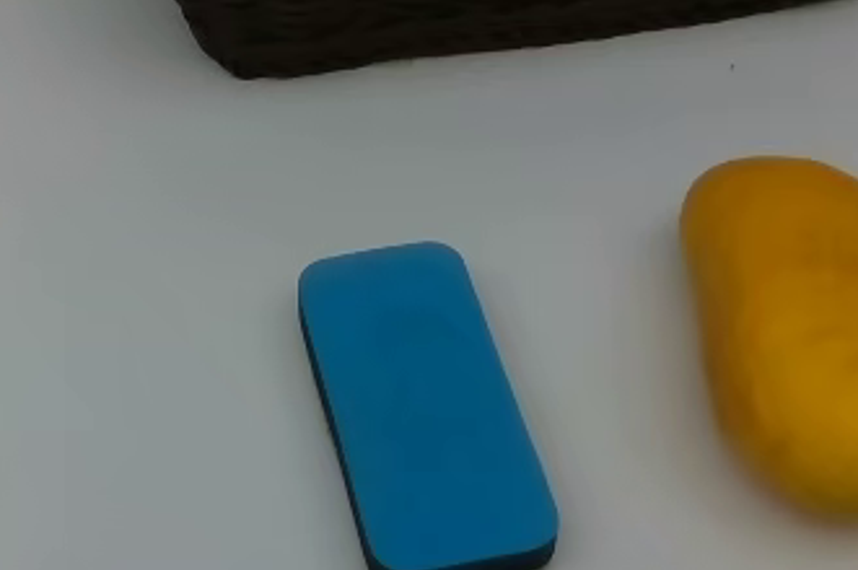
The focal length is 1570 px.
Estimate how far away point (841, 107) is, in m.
0.499
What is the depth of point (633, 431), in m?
0.431
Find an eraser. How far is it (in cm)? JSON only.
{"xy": [423, 418], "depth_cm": 41.7}
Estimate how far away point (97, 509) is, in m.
0.423
